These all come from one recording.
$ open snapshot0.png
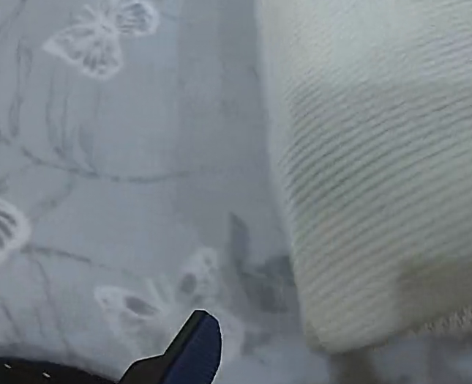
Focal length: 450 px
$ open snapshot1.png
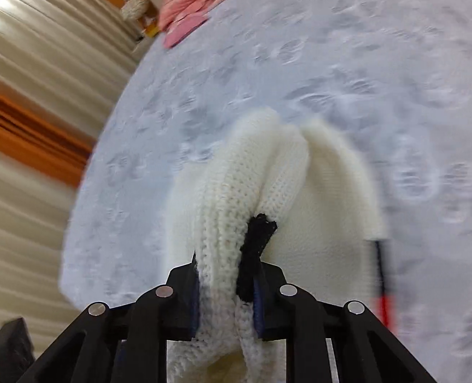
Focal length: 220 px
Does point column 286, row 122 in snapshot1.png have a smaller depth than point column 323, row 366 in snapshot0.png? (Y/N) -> N.
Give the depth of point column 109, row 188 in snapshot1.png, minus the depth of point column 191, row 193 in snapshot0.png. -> 13.1 inches.
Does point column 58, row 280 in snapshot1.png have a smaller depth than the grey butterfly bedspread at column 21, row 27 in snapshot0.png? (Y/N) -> N.
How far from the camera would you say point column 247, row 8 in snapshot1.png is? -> 24.5 inches.
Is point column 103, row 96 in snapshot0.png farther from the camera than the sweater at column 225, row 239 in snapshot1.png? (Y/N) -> Y.
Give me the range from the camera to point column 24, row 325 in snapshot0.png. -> 8.2 inches.
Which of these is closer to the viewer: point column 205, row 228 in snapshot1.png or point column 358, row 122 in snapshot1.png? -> Point column 205, row 228 in snapshot1.png.
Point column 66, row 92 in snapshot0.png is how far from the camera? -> 9.8 inches.
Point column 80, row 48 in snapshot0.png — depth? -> 10.1 inches.
